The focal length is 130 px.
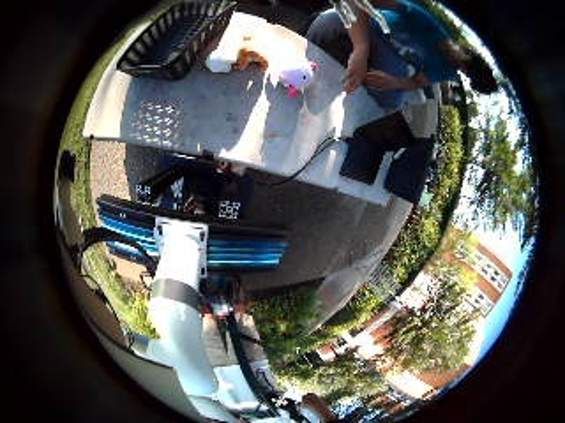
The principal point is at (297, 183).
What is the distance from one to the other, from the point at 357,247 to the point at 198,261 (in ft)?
8.24

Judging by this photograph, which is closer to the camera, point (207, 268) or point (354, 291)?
point (207, 268)

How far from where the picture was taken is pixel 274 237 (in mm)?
368

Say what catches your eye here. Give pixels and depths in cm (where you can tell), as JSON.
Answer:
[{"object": "orange-and-white toy", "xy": [239, 60]}, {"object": "pink toy", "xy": [295, 78], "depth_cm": 32.4}]

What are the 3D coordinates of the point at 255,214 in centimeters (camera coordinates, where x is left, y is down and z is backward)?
(33.3, 17.1, -112.0)

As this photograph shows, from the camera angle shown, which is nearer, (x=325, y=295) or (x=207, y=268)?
(x=207, y=268)

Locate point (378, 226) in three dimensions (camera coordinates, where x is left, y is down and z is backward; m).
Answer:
(-1.662, 0.628, -2.286)

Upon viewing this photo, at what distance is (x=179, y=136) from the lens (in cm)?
31.2

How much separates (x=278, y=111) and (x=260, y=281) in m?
1.74

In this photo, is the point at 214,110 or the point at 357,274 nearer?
the point at 214,110

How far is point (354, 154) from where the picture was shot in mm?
634

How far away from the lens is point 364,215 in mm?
1885

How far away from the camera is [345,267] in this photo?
2260 mm

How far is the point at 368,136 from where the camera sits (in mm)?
617

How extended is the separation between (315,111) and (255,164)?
31.9 cm

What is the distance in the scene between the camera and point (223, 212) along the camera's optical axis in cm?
32.6

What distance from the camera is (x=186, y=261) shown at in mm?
200

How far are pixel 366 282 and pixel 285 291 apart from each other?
3.51 meters
